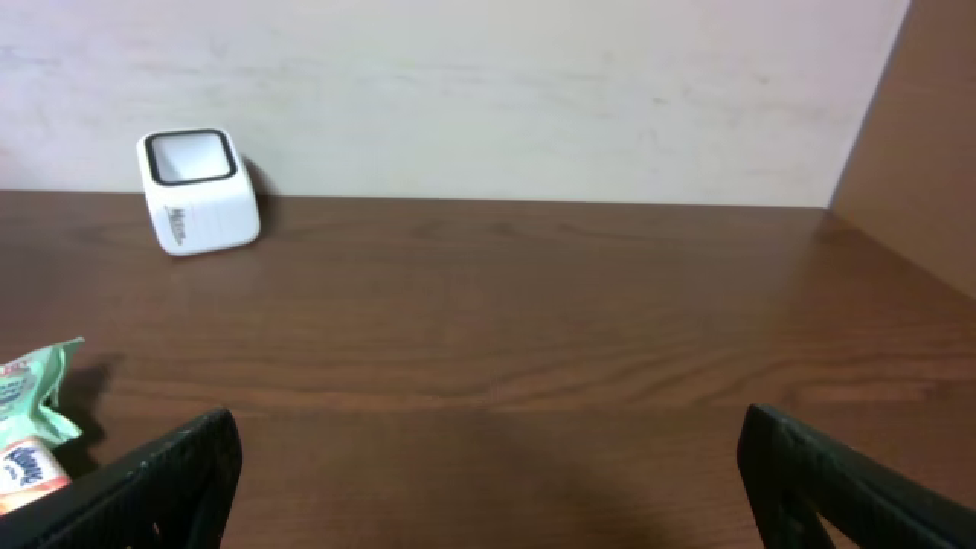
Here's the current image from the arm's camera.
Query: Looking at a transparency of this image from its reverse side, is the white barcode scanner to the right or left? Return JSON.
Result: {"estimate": "right"}
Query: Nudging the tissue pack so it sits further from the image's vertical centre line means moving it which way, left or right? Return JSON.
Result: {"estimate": "left"}
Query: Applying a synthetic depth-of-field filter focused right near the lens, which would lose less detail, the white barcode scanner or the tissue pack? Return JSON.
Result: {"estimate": "the tissue pack"}
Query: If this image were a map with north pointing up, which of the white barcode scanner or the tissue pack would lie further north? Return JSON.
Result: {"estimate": "the white barcode scanner"}
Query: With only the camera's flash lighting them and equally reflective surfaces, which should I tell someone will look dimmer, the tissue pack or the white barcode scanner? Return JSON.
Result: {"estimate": "the white barcode scanner"}
